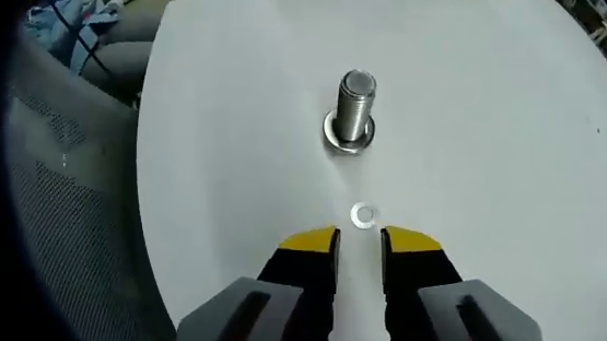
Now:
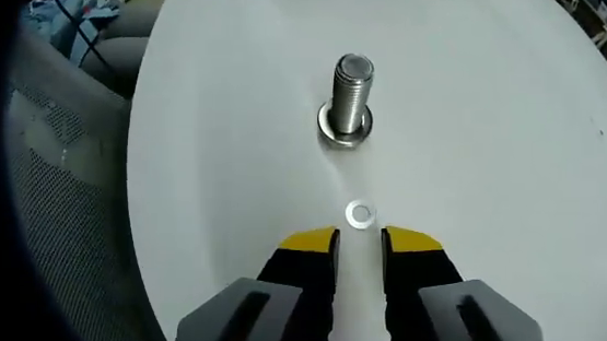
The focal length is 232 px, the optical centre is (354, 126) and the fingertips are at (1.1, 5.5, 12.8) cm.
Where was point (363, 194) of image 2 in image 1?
[366, 196]
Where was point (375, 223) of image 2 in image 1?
[377, 224]
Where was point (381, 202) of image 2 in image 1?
[383, 204]
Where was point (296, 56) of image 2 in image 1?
[300, 63]
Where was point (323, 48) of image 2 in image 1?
[325, 54]
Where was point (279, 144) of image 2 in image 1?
[285, 150]
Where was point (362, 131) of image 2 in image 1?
[365, 138]
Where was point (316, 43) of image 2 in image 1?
[319, 50]
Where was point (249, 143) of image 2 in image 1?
[255, 149]
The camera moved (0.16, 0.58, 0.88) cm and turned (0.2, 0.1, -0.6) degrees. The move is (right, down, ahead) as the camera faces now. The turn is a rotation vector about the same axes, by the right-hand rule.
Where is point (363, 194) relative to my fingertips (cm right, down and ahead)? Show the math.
Same point in image 1: (366, 196)
Lens distortion: small
Corrected for the turn = (366, 196) rotated by (-0.2, -0.1, 0.6) degrees = (365, 197)
Shift in y = 197 - 194 = 3 px, too small to triangulate
Depth ≈ 14.6 cm
Right of the camera = (x - centre x) · depth / focal length = (363 - 354) · 14.6 / 232 = 0.6 cm
Down from the camera = (y - centre y) · depth / focal length = (194 - 126) · 14.6 / 232 = 4.3 cm
Offset = (right, down, depth) - fingertips = (0.6, 4.3, 14.6) - (1.1, 5.5, 12.8) = (-0.5, -1.2, 1.8) cm
Would the fingertips close on that exact spot? no
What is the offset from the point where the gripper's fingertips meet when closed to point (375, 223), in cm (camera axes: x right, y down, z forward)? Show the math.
Same point in image 1: (377, 224)
Lens distortion: small
Corrected for the turn = (377, 224) rotated by (-0.2, -0.1, 0.6) degrees = (376, 225)
Shift in y = 225 - 223 = 2 px, too small to triangulate
Depth ≈ 13.8 cm
Right of the camera ≈ 1.4 cm
Down from the camera ≈ 6.2 cm
Offset = (right, down, depth) - fingertips = (1.4, 6.2, 13.8) - (1.1, 5.5, 12.8) = (0.3, 0.7, 1.0) cm
Would the fingertips close on that exact spot? maybe
